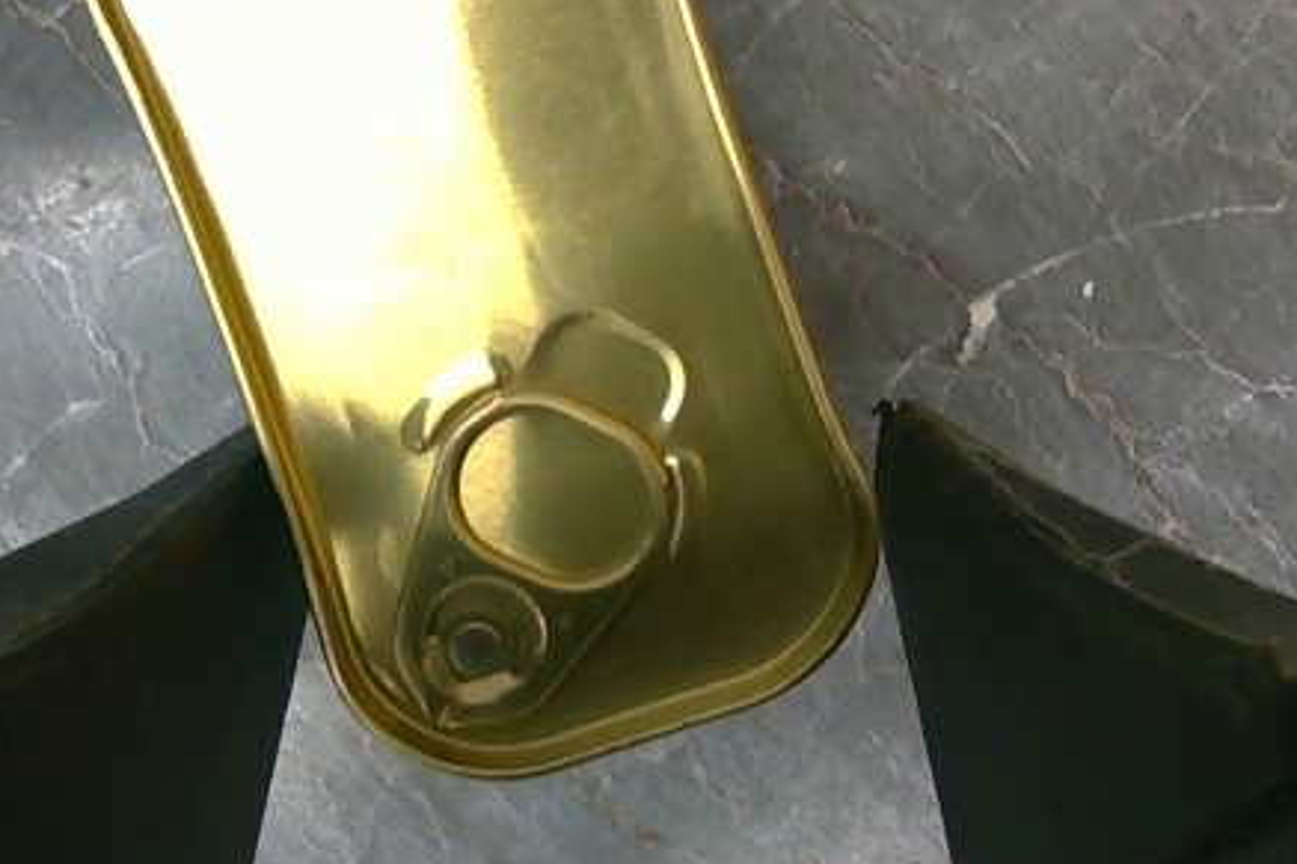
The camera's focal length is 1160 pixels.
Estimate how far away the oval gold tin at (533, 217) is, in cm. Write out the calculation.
Real size ≈ 5.2 cm
Endpoints: (222, 321), (740, 148)
Size in the image = √((740 − 222)² + (321 − 148)²) = 546 px
Depth = focal length × real size ÷ size in the image = 1160 × 5.2 ÷ 546 = 11.0 cm
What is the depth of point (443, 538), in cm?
11.4
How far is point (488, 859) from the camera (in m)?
0.17
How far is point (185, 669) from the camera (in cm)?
10.2
